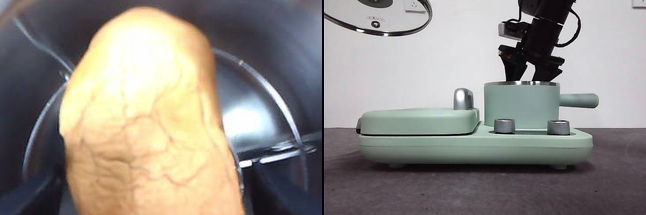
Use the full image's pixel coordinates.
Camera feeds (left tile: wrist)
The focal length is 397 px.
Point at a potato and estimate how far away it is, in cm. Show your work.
Position in the image: (154, 151)
Edge pixels: (66, 173), (226, 140)
Span in pixels = sqrt((226 - 66)**2 + (173 - 140)**2) = 163 px
Actual span ~ 4.5 cm
Depth = focal length * actual span / span in pixels = 397 * 4.5 / 163 = 11.0 cm
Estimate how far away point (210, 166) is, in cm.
10.3
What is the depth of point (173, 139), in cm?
10.3
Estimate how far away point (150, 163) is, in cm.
10.3
